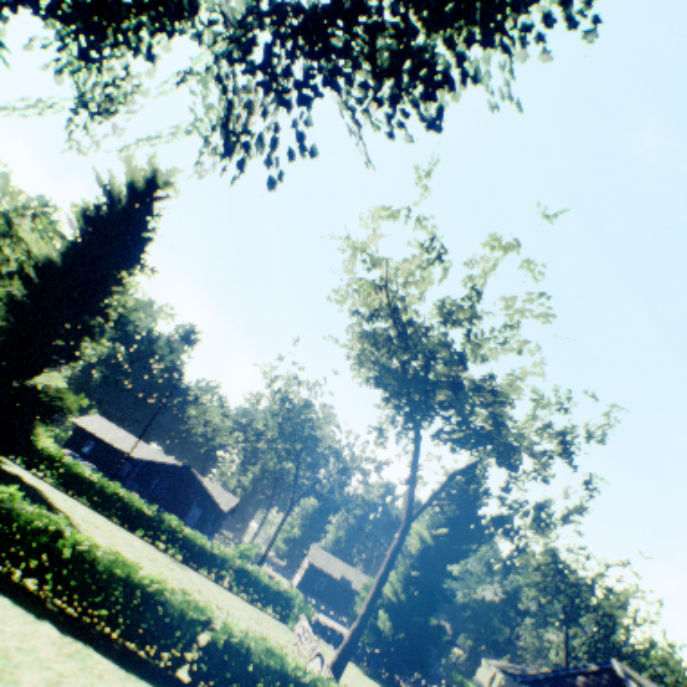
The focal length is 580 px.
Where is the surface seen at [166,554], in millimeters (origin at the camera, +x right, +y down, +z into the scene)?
(-11611, 13898, 35758)

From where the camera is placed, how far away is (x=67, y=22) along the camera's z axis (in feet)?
43.1

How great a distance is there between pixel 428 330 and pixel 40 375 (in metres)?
22.1

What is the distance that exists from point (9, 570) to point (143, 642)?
12.3 ft

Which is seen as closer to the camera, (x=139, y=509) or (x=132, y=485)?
(x=139, y=509)

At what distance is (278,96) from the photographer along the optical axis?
10336 mm

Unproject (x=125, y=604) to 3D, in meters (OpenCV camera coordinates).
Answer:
(-5.44, 6.52, 13.36)

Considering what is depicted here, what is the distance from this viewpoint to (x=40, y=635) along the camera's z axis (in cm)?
1120

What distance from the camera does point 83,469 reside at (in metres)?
39.0

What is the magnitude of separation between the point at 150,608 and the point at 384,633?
1035 inches

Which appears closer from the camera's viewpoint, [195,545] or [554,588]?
[195,545]

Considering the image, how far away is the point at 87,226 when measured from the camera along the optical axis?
34.3 m

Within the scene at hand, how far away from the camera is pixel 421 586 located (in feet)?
120

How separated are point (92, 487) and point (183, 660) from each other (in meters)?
27.7

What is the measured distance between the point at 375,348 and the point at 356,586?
46.8 m

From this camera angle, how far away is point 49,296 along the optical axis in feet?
106

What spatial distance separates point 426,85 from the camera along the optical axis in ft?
35.0

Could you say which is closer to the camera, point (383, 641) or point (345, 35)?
point (345, 35)

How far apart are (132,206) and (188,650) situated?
27346 mm

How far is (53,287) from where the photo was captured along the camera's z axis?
32.9m

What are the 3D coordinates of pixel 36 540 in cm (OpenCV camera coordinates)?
(-769, 495, 1366)

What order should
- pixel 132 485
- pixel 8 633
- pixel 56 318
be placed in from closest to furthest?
pixel 8 633 < pixel 56 318 < pixel 132 485

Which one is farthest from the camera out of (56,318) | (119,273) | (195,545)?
(195,545)
